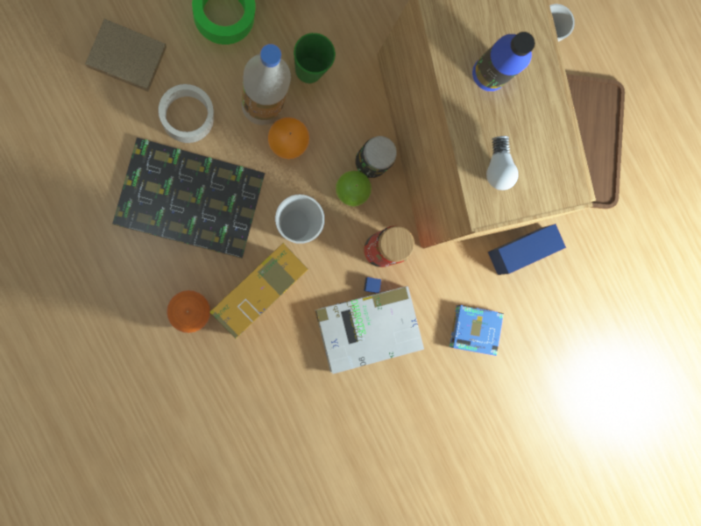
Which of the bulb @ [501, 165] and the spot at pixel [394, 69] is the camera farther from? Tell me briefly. I'd go with the spot at pixel [394, 69].
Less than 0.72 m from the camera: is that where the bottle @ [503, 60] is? Nope
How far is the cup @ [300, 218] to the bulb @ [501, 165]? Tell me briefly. They're about 0.45 m apart.
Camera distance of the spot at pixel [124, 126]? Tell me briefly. Roughly 1.46 m from the viewpoint.
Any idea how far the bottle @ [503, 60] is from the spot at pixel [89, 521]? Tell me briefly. They're about 1.02 m apart.
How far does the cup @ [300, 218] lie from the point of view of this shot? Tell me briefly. I'd say 1.49 m.
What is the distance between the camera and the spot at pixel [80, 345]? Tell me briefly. Maybe 1.43 m.
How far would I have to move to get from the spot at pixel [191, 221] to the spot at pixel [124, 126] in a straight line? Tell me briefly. Somewhere around 0.21 m.
